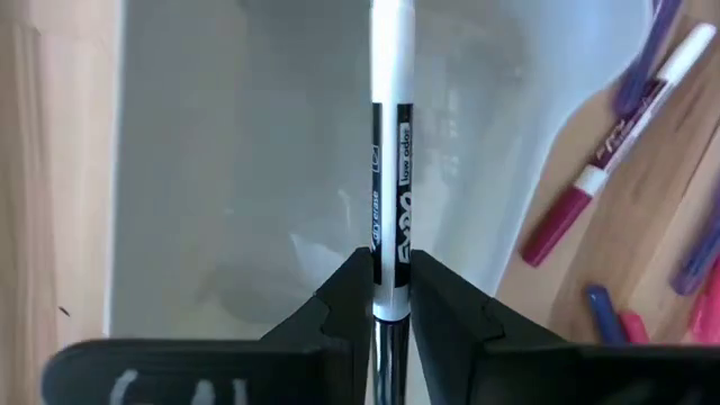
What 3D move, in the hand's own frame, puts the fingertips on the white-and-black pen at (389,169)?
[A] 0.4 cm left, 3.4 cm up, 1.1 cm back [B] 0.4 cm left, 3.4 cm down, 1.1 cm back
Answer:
[A] 0.4 cm left, 3.4 cm up, 1.1 cm back
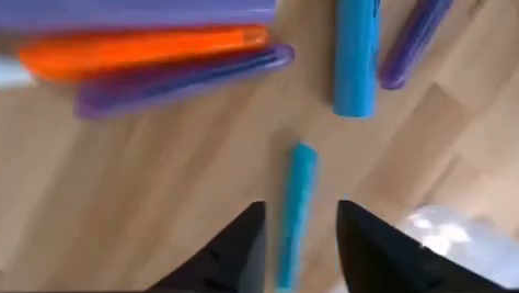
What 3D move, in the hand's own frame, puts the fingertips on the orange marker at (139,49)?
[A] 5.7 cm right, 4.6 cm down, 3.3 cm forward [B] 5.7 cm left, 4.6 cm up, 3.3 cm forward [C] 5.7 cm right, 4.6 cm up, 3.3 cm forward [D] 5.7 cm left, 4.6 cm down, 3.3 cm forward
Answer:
[B] 5.7 cm left, 4.6 cm up, 3.3 cm forward
